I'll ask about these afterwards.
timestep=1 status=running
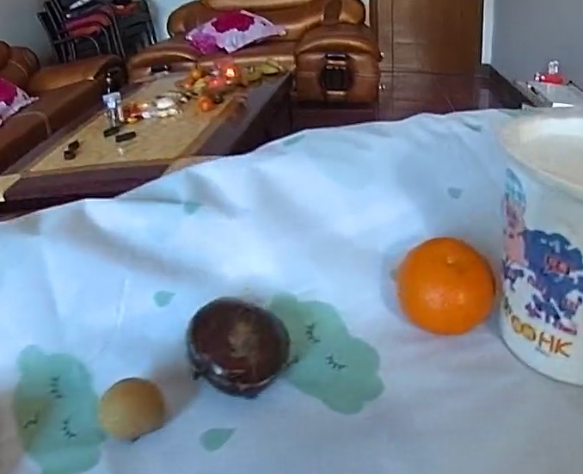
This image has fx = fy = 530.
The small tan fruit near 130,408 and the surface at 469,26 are four hundred twenty-eight centimetres apart.
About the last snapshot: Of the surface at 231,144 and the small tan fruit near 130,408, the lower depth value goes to the small tan fruit near 130,408.
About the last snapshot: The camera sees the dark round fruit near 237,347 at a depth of twenty-one centimetres.
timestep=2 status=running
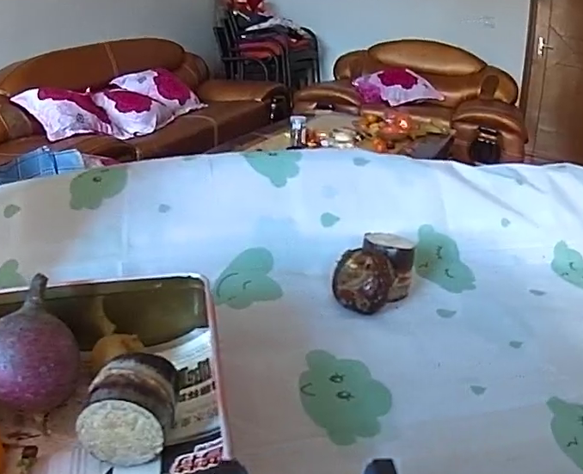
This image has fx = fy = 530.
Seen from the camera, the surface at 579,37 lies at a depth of three hundred fifty-seven centimetres.
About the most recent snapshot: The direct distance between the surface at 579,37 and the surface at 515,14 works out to fifty-five centimetres.
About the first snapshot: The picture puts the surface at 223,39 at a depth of three hundred twelve centimetres.
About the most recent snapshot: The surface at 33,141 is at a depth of two hundred nine centimetres.
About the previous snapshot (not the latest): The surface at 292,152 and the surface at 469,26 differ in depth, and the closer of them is the surface at 292,152.
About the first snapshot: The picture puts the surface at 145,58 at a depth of three hundred fifteen centimetres.
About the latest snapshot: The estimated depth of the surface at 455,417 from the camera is twenty-three centimetres.
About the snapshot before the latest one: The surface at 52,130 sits two hundred forty-six centimetres from the camera.
